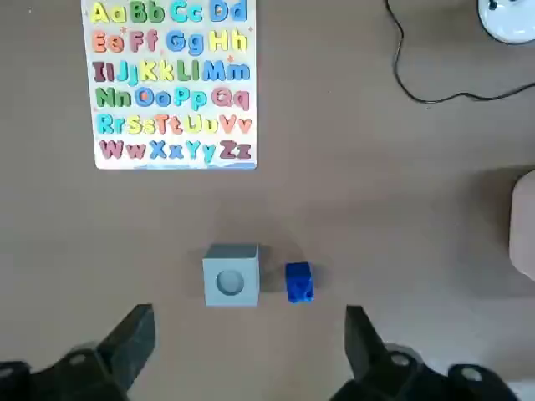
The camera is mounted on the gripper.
Does the hand's line of travel pass the block near (231, 267) at a distance of 2 in or less? no
The block near (231, 267): still ahead of the fingertips after they advance 40 in in the direction they face? no
